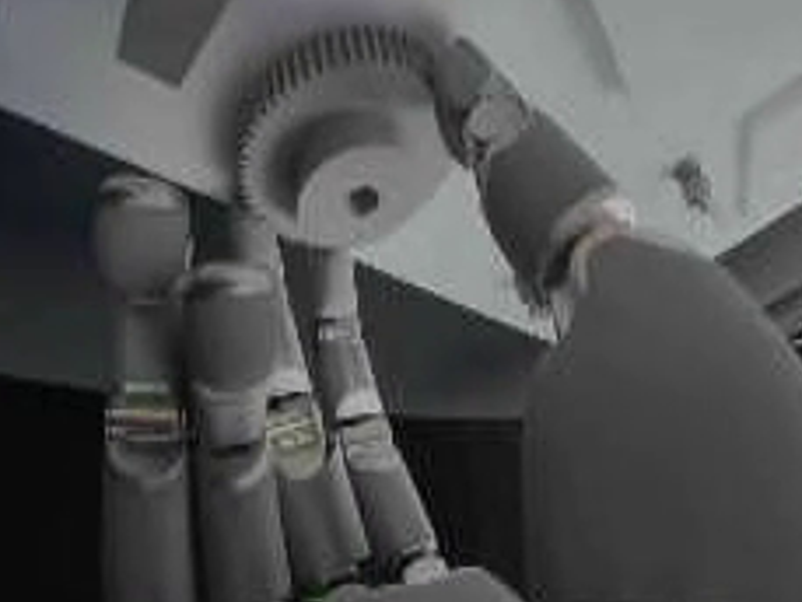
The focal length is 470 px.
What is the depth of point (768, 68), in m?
0.154
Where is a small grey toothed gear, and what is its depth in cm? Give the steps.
Location: (337, 145)
Edge pixels: (316, 35), (357, 248)
Apparent span = sqrt((357 - 316)^2 + (248 - 35)^2) = 217 px
Actual span ≈ 5.2 cm
Distance from the camera = focal length * actual span / apparent span = 470 * 5.2 / 217 = 11.3 cm
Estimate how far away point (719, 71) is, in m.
0.139
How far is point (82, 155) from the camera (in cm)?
10.6
